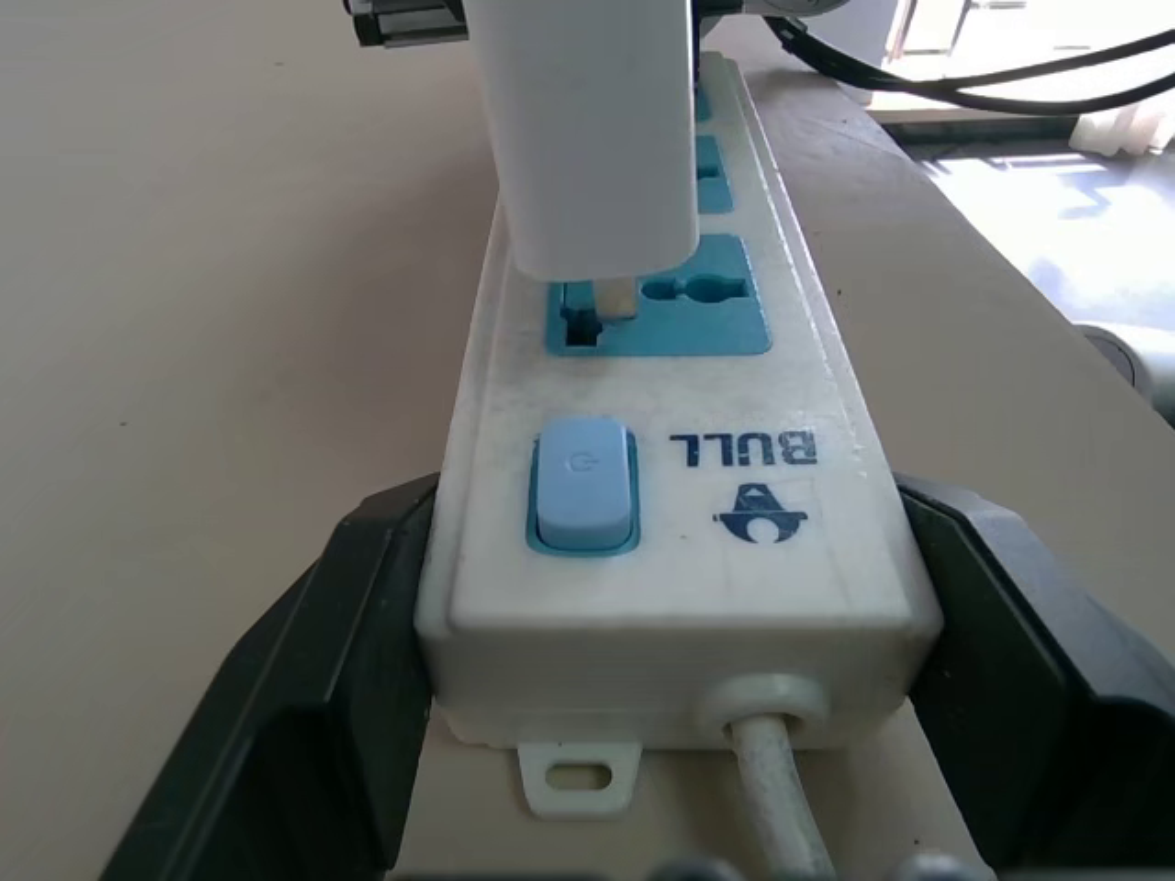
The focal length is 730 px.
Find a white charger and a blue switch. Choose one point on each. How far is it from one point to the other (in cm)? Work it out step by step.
White charger: pixel (588, 129), depth ≈ 7.5 cm
Blue switch: pixel (582, 481), depth ≈ 8.5 cm
Gap across the image ≈ 3.7 cm
Depth gap = 8.5 - 7.5 = 1.0 cm
Distance = √(gap across the image² + depth gap²) = √(3.7² + 1.0²) = 3.8 cm
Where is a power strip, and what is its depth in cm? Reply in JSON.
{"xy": [733, 496], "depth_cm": 8.8}
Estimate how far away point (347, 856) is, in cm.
6.8
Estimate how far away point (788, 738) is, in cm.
8.4
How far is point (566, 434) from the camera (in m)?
0.090
